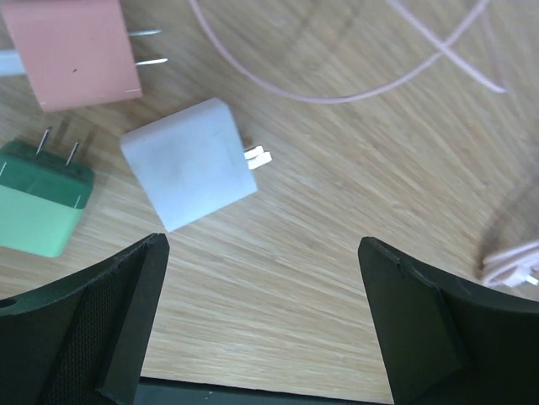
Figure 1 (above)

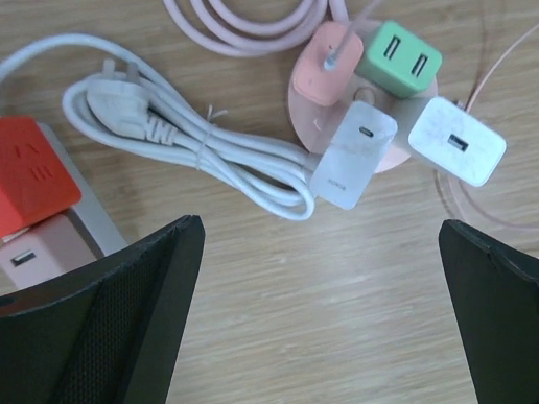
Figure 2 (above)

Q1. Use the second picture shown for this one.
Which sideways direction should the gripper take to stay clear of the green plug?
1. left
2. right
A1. 1

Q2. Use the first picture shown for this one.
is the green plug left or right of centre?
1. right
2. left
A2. 2

